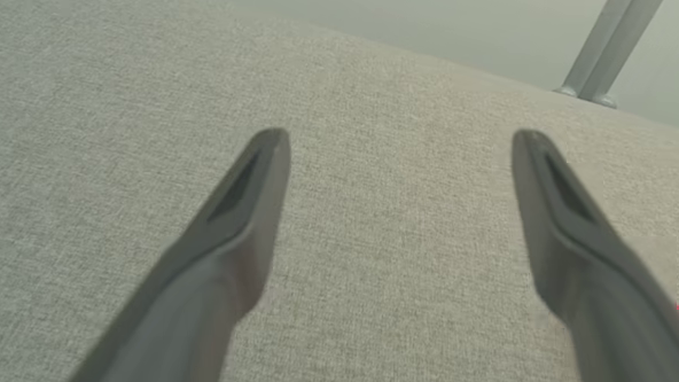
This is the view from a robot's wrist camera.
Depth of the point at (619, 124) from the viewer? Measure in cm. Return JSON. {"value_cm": 43.2}
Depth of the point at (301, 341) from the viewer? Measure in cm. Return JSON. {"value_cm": 22.4}
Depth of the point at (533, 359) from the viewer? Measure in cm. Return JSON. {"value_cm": 23.9}
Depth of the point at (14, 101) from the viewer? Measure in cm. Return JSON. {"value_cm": 28.6}
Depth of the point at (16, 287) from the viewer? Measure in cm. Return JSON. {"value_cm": 21.5}
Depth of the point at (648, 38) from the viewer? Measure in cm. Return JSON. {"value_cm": 70.6}
